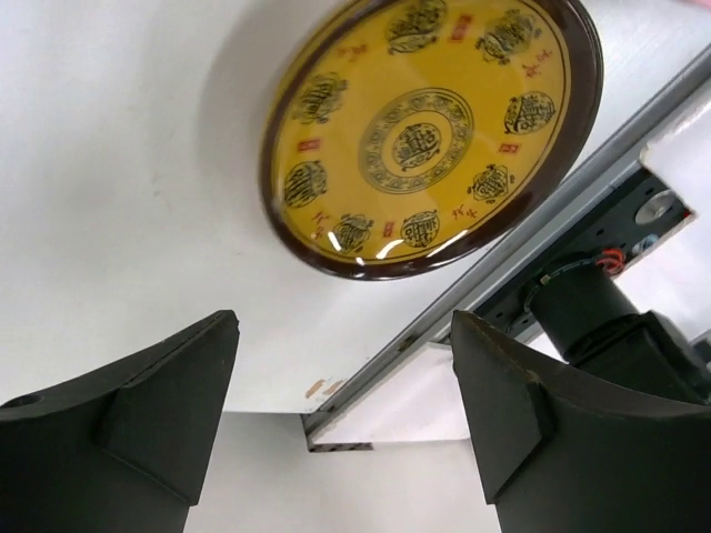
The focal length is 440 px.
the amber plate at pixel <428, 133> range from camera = 20.2 cm
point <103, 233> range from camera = 20.3 cm
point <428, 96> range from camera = 18.6 cm
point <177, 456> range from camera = 10.2 cm
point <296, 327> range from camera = 30.5 cm
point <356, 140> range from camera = 19.2 cm
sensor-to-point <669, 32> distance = 21.1 cm
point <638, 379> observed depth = 24.5 cm
